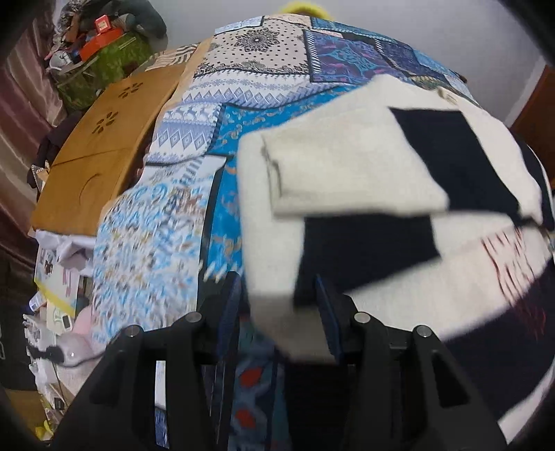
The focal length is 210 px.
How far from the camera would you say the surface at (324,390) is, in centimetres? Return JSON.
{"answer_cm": 9.1}
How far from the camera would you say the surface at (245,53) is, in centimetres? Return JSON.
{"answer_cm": 34.0}
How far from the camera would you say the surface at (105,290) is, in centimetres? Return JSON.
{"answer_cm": 13.7}
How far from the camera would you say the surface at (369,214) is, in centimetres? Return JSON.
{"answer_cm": 13.0}
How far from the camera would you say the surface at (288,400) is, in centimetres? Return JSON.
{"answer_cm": 9.6}
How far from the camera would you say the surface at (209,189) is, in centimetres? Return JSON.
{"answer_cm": 18.5}
